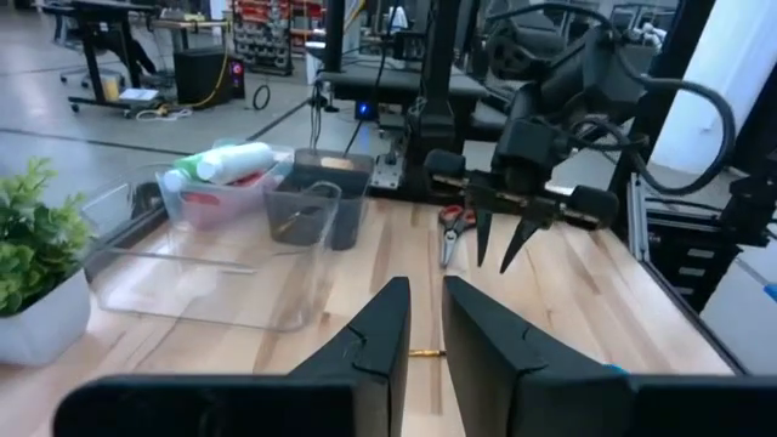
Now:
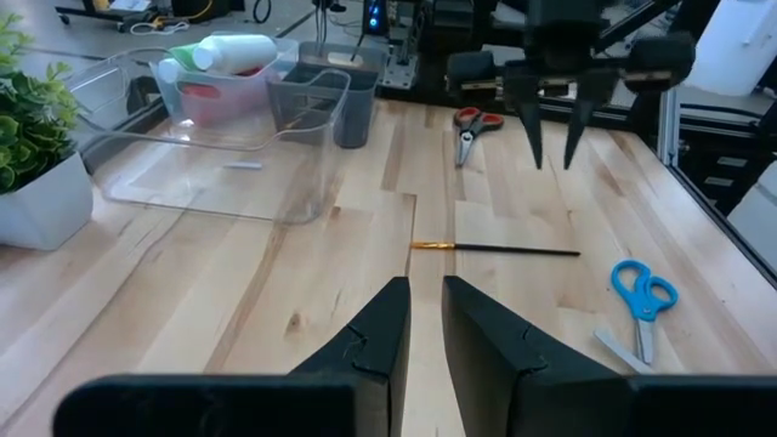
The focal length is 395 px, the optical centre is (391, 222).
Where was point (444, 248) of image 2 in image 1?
[430, 355]
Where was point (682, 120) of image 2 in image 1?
[650, 215]
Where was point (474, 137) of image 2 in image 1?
[457, 236]
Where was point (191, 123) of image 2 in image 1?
[190, 226]
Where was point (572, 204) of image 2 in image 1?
[551, 303]
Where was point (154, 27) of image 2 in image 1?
[159, 114]
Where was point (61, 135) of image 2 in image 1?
[69, 256]
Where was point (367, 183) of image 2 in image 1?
[355, 287]
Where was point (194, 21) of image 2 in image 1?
[197, 108]
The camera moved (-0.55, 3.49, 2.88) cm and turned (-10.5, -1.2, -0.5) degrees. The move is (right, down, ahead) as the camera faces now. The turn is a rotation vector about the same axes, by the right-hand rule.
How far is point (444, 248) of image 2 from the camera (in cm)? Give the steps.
Same point in image 1: (430, 355)
Lens distortion: small
With the camera's turn undone = (430, 355) rotated by (10.5, 1.2, 0.5) degrees = (436, 279)
Shift in y = 279 − 248 = 31 px
Pixels from centre = 279 − 222 = 57 px
Depth = (focal length × move down − pixels from centre × move ahead) / shift = (395 × 3.49 − 57 × 2.88) / 31 = (1378.55 − 164.16) / 31 = 1214.39 / 31 = 39.2 cm
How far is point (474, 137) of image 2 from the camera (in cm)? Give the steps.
Same point in image 1: (457, 236)
Lens distortion: small
With the camera's turn undone = (457, 236) rotated by (10.5, 1.2, 0.5) degrees = (466, 164)
Shift in y = 164 − 137 = 27 px
Pixels from centre = 164 − 222 = -58 px
Depth = (focal length × move down − pixels from centre × move ahead) / shift = (395 × 3.49 − (-58) × 2.88) / 27 = (1378.55 − (-167.04)) / 27 = 1545.59 / 27 = 57.2 cm
